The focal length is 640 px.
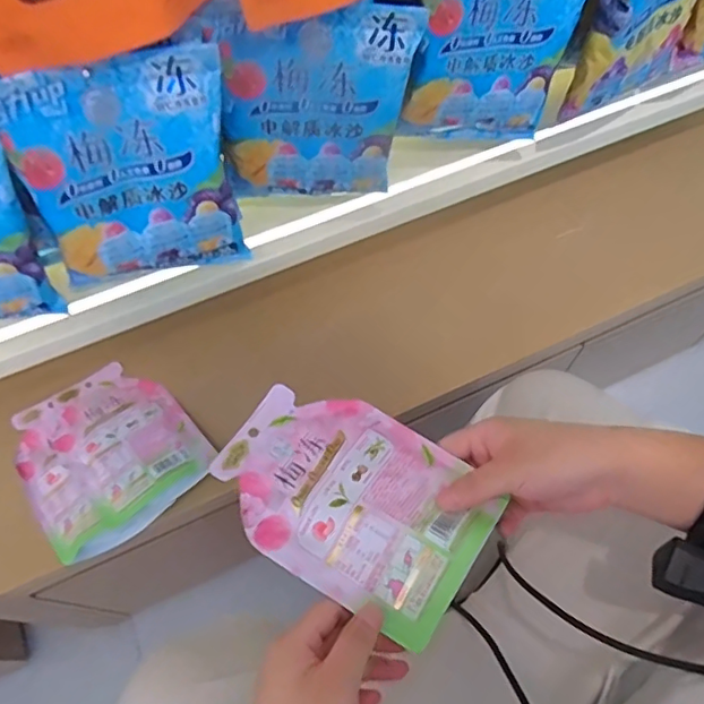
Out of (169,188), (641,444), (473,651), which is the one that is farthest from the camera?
(169,188)

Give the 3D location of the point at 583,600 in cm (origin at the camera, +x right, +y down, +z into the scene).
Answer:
(18.1, 19.4, 48.7)

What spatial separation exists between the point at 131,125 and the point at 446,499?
37.1 cm

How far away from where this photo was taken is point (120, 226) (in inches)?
22.33

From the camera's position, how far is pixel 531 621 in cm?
48.9

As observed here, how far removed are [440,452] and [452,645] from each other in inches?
6.75

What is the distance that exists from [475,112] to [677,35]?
0.824 ft

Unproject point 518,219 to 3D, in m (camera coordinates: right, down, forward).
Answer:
(0.240, -0.190, 0.907)

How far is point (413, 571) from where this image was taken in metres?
0.41

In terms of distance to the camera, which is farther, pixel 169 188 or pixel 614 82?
pixel 614 82

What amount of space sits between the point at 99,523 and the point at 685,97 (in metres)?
0.88

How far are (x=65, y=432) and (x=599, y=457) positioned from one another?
58.1 cm

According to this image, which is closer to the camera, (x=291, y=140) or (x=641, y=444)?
(x=641, y=444)

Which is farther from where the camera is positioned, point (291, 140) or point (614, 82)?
point (614, 82)

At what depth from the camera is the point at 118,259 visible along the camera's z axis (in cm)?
59.5

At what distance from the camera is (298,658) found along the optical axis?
37.0cm

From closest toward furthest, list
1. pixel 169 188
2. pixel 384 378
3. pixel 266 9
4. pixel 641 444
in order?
pixel 641 444 < pixel 266 9 < pixel 169 188 < pixel 384 378

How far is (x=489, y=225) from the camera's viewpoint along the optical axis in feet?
2.99

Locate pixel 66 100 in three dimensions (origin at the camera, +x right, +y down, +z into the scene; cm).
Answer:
(-20.6, -18.2, 48.0)

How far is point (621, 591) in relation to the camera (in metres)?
0.49

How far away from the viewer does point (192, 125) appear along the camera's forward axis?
0.52 meters

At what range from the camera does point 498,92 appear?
64.5 centimetres

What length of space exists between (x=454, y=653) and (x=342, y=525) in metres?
0.17
